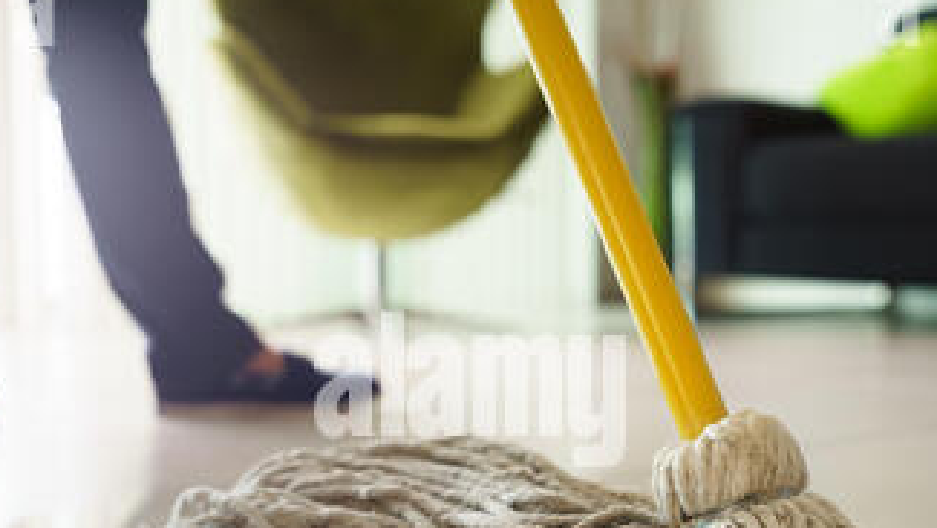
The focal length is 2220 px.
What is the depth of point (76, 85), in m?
2.820
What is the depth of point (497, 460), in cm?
199.9
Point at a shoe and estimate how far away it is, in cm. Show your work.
Pixel: (275, 388)
Edges: (160, 396), (376, 382)
Span in pixels = sqrt((376 - 160)^2 + (396 - 382)^2) = 216 px
True span: about 28.5 cm
Depth = focal length * true span / span in pixels = 2220 * 28.5 / 216 = 292.9 cm
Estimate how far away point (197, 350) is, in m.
2.957
